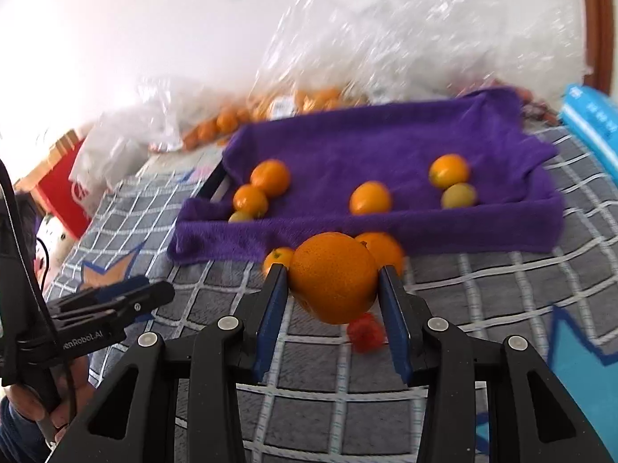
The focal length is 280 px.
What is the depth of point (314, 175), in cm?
29.5
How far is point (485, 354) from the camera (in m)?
0.062
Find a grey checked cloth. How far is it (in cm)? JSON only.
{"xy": [331, 410], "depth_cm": 12.1}
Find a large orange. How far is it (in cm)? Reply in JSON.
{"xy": [331, 271], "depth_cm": 10.3}
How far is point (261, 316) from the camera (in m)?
0.076
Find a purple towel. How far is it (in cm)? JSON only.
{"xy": [336, 151], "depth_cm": 32.5}
